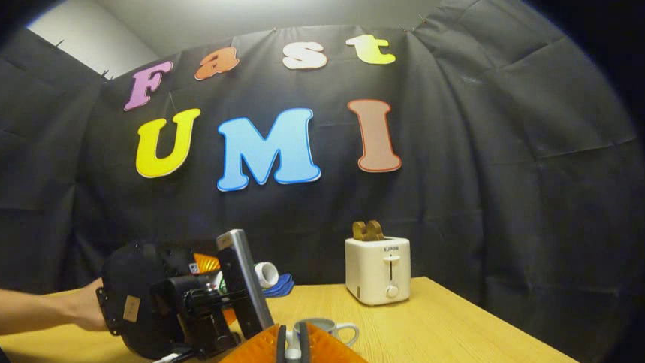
the table @ (441, 352)/the spot at (388, 201) closer to camera: table @ (441, 352)
viewer distance to the spot at (114, 72) (centimetres): 92.7
Euclidean the table @ (441, 352)–the spot at (114, 72) (centimetres): 195.2
range to the toaster @ (378, 269) (centimetres): 47.3
